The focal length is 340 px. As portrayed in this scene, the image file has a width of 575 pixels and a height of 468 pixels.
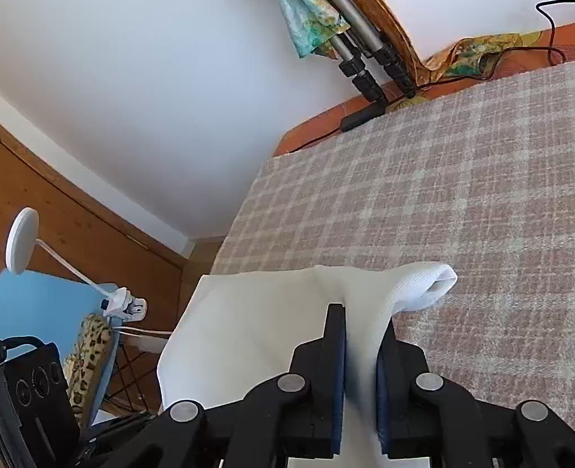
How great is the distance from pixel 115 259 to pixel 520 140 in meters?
1.599

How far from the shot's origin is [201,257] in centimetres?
159.5

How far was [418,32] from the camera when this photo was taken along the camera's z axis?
1.100ft

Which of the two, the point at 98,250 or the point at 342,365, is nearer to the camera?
the point at 342,365

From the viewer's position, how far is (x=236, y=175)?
894mm

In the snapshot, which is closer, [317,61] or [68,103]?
[317,61]

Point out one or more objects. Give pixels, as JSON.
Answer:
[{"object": "blue chair", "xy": [43, 299]}, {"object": "garment", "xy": [250, 321]}]

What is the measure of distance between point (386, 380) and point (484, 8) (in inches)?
15.00

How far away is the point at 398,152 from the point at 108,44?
64.7cm

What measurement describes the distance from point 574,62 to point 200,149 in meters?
0.802

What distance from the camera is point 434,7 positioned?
0.970 feet

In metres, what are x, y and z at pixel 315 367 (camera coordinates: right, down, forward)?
(0.007, 0.038, 0.092)

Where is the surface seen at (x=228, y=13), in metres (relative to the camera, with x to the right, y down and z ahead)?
(-0.100, -0.316, 0.422)

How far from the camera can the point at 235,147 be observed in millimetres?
760

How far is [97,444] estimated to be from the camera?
19.7cm

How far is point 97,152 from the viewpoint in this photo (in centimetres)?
118.5

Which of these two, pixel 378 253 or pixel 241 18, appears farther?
pixel 241 18

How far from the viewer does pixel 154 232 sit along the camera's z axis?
1.644 meters
